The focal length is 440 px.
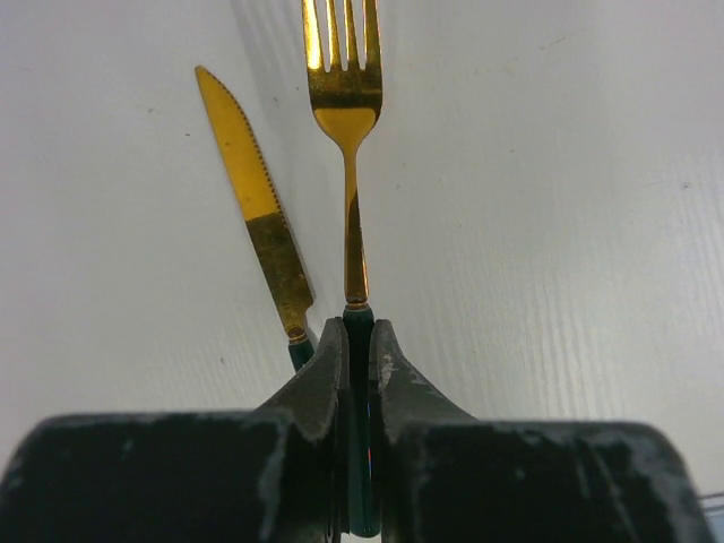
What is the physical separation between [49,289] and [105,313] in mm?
27

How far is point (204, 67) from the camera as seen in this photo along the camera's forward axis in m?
0.169

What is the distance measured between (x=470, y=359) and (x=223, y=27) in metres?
0.160

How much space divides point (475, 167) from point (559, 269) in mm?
51

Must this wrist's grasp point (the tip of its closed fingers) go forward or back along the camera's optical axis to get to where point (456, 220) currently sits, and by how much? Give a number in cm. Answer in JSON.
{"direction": "forward", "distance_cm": 2.1}

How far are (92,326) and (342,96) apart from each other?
145 mm

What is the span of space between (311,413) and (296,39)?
14.4cm

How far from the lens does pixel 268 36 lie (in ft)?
0.542

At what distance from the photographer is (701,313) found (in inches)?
6.61

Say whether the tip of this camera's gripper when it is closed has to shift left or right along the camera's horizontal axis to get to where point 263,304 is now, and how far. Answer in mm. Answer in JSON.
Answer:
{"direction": "left", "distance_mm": 41}

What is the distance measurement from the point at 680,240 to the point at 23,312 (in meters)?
0.271

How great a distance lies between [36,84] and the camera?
0.175 metres

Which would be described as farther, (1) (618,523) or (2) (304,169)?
(2) (304,169)

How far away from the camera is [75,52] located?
0.563 ft

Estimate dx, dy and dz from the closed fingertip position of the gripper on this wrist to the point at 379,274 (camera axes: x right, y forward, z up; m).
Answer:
(0.007, 0.026, 0.018)

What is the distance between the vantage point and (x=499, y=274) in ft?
0.564

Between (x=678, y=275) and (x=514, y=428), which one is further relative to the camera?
(x=678, y=275)

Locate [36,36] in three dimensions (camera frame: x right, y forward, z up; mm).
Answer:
(-131, 172, 92)

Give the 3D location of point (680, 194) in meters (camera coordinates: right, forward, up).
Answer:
(0.116, 0.162, 0.028)

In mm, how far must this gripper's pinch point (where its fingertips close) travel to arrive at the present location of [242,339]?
62

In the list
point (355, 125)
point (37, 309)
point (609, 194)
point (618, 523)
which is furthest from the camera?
point (37, 309)

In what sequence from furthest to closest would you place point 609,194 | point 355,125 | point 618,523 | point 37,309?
point 37,309 → point 609,194 → point 355,125 → point 618,523

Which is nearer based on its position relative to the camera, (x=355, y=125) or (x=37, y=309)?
(x=355, y=125)

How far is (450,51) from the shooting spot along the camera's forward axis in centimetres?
16.1

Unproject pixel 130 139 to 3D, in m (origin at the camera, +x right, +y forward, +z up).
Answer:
(-0.095, 0.175, 0.052)

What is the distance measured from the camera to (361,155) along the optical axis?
169 millimetres

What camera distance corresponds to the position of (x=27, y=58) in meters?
0.173
